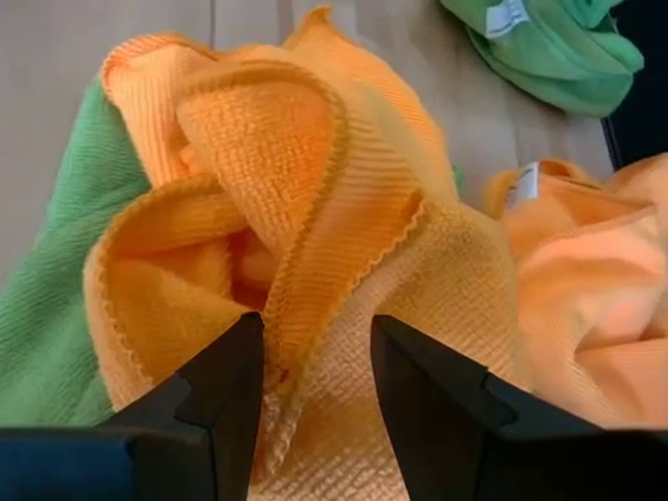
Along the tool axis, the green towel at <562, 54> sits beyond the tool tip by 25 cm.
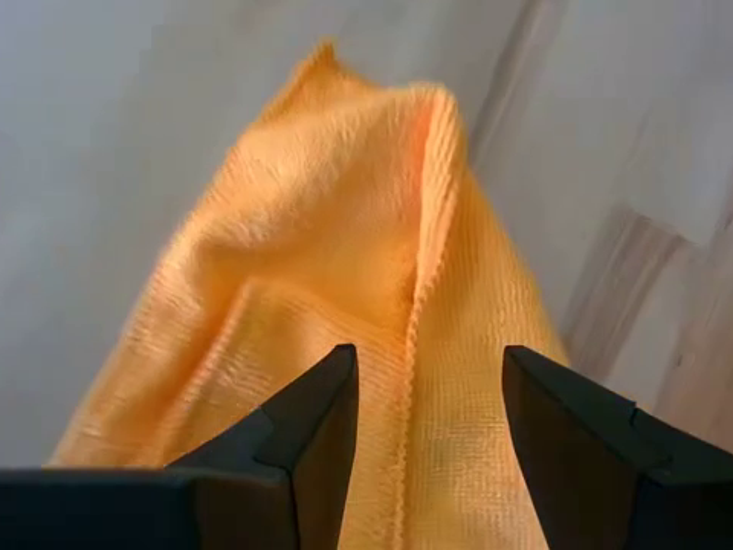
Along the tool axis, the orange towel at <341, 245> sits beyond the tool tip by 5 cm.
